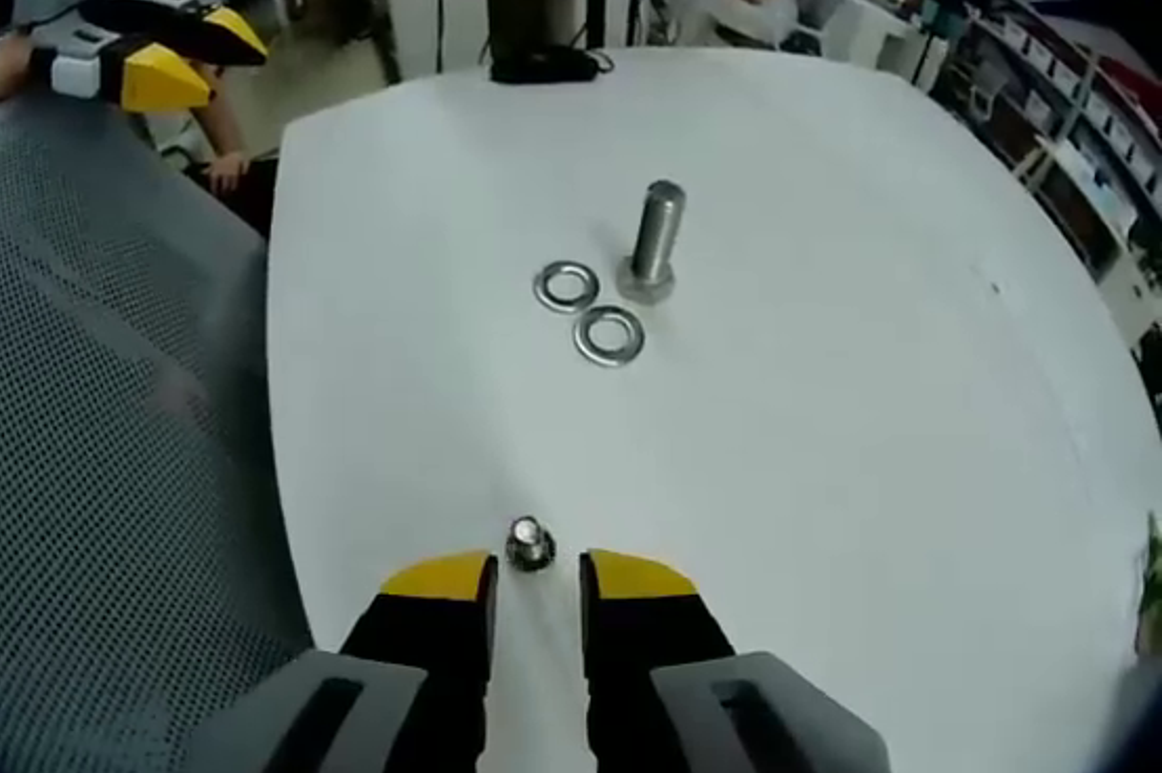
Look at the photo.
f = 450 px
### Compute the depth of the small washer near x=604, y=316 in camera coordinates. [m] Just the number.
0.236

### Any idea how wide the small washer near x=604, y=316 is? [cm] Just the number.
3.7

